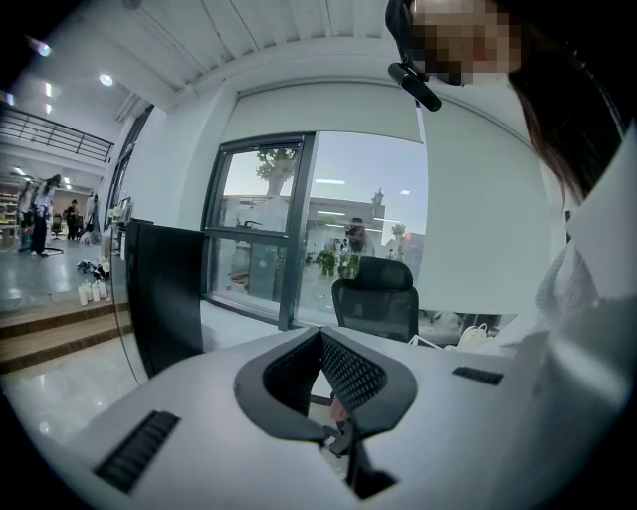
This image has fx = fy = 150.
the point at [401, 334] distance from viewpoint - 66.5 centimeters
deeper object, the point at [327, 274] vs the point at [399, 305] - the point at [327, 274]
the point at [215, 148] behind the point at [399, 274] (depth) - 33.9 centimeters
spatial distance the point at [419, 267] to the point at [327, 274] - 62.6 centimeters
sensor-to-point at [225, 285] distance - 126.9 centimeters
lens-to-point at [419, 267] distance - 87.9 centimeters
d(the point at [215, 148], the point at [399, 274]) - 183.0 centimeters
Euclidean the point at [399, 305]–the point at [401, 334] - 15.4 centimeters
